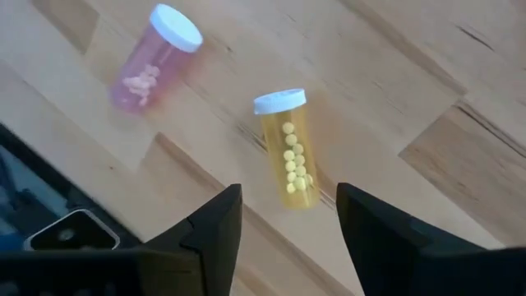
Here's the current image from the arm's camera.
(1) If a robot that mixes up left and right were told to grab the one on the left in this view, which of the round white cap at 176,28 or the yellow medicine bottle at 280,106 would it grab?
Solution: the yellow medicine bottle
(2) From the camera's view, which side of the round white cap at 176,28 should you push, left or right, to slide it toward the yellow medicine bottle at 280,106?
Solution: left
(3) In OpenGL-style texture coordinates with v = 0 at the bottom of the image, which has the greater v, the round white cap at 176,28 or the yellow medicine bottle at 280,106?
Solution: the round white cap
